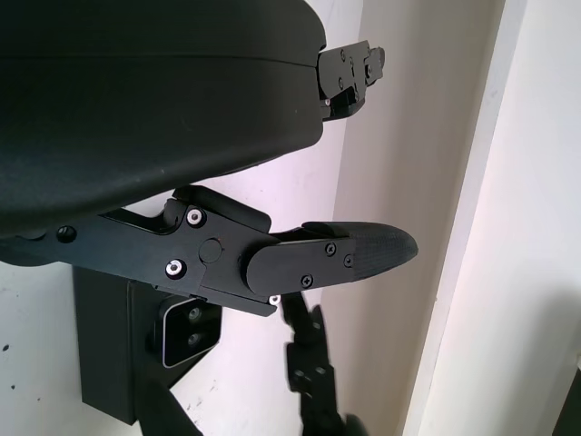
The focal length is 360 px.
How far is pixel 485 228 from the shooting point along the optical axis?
606mm

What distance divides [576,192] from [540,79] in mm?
185

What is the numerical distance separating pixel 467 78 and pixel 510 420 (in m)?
0.604

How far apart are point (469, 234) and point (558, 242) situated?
13.8cm

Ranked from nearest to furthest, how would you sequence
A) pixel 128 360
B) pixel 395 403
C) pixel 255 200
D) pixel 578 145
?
pixel 128 360, pixel 255 200, pixel 578 145, pixel 395 403

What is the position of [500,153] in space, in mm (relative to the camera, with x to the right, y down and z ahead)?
(349, -101, 584)

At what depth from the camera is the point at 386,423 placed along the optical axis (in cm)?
71.6

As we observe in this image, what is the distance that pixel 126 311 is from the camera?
172mm

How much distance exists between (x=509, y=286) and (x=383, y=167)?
29.7 centimetres

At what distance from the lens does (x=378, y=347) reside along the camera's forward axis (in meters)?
0.704

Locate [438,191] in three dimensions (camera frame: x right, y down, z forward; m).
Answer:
(0.261, -0.042, 0.625)

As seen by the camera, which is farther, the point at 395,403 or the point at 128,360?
the point at 395,403

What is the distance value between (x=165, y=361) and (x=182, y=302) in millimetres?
32

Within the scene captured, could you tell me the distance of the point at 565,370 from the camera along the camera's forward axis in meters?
0.590

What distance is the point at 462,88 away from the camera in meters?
0.591

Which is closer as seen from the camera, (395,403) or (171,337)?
(171,337)

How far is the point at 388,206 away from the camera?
26.07 inches

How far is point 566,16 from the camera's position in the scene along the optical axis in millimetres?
531

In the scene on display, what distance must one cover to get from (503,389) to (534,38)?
0.590 meters

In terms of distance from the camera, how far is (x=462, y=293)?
2.078 feet

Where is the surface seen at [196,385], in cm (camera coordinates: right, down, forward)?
(-7.9, 14.5, 30.0)

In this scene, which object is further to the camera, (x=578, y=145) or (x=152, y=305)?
(x=578, y=145)

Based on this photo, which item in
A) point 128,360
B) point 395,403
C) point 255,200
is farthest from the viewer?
point 395,403
